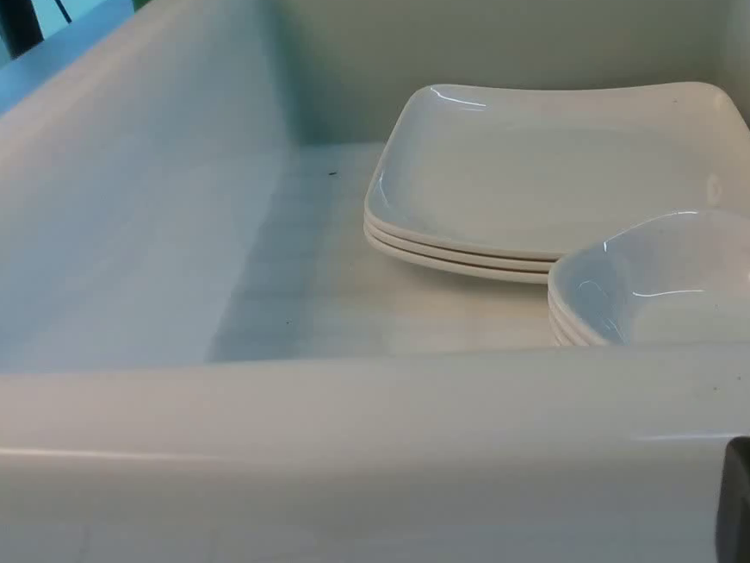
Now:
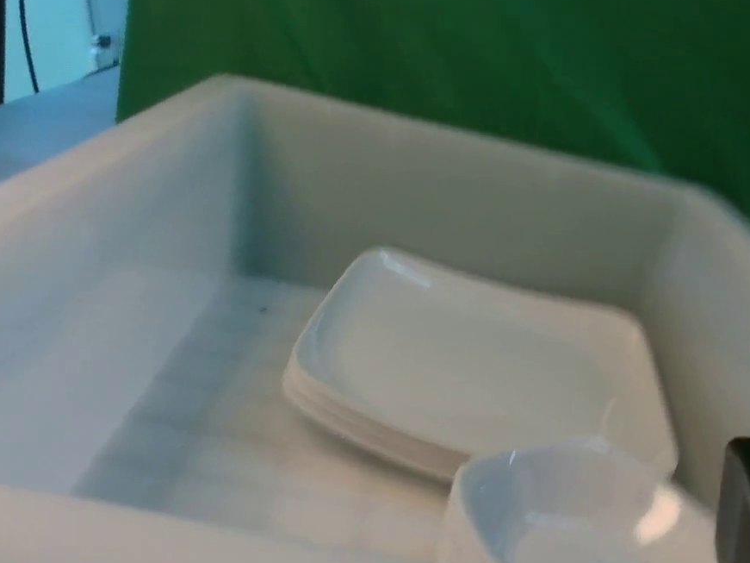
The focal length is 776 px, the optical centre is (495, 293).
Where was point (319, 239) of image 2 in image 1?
[367, 91]
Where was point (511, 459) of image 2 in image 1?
[605, 244]
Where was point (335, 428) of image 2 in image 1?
[426, 262]
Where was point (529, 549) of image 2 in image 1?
[642, 324]
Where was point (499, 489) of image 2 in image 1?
[599, 274]
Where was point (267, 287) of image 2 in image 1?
[331, 154]
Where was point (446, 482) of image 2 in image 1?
[544, 285]
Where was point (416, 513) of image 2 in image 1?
[526, 325]
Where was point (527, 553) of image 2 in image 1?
[640, 328]
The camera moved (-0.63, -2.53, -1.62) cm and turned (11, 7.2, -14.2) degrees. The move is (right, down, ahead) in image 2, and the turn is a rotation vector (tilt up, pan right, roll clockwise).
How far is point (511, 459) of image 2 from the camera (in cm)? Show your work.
Same point in image 1: (605, 244)
Lens distortion: small
Corrected for the turn = (605, 244) rotated by (-11, -7.2, 14.2) degrees = (498, 409)
Parallax in y = 409 − 459 = -50 px
Pixels from centre = 409 − 293 = 116 px
Depth = (focal length × move down − pixels from centre × move ahead) / parallax = (776 × (-2.53) − 116 × (-1.62)) / (-50) = (-1963.28 − (-187.92)) / (-50) = -1775.36 / (-50) = 35.5 cm
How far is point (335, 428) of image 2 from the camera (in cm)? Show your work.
Same point in image 1: (426, 262)
Lens distortion: small
Corrected for the turn = (426, 262) rotated by (-11, -7.2, 14.2) degrees = (317, 383)
Parallax in y = 383 − 428 = -45 px
Pixels from centre = 383 − 293 = 90 px
Depth = (focal length × move down − pixels from centre × move ahead) / parallax = (776 × (-2.53) − 90 × (-1.62)) / (-45) = (-1963.28 − (-145.8)) / (-45) = -1817.48 / (-45) = 40.4 cm
